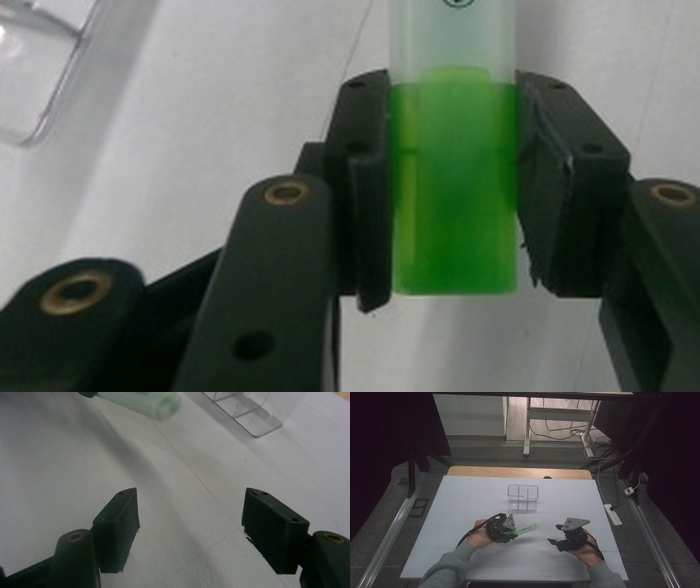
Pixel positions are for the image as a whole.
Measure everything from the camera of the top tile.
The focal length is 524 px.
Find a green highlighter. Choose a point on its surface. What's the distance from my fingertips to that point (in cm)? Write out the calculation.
Where the fingertips would meet: at (439, 143), depth ≈ 10.8 cm
Green highlighter: at (453, 58), depth ≈ 9.0 cm
Forward = object depth − fingertip depth = 9.0 − 10.8 = -1.8 cm
Right of the fingertips ≈ 0.2 cm
Down from the fingertips ≈ -1.4 cm
Straight-line distance = √(forward² + right² + down²) = √((-1.8)² + 0.2² + (-1.4)²) = 2.3 cm
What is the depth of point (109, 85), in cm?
18.1
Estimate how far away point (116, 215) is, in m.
0.170
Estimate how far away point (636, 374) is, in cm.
7.4
